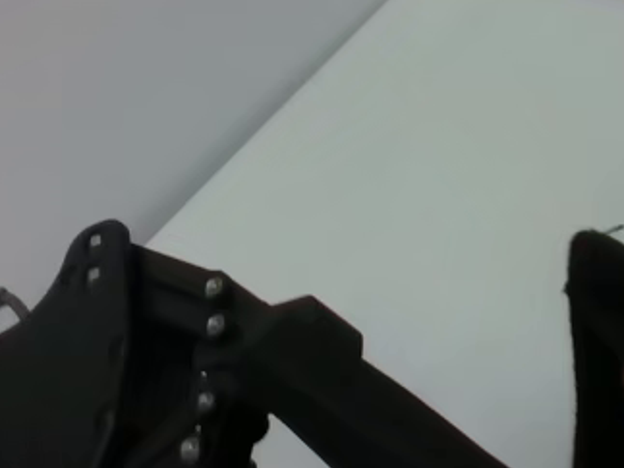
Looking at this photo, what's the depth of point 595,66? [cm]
around 62.6 centimeters
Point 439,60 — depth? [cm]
around 72.8 centimeters
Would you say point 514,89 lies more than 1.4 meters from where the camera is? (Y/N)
N
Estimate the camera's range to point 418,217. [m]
around 0.630 meters
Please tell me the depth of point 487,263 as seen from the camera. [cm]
around 57.2 centimeters
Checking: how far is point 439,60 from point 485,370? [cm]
around 26.3 centimeters
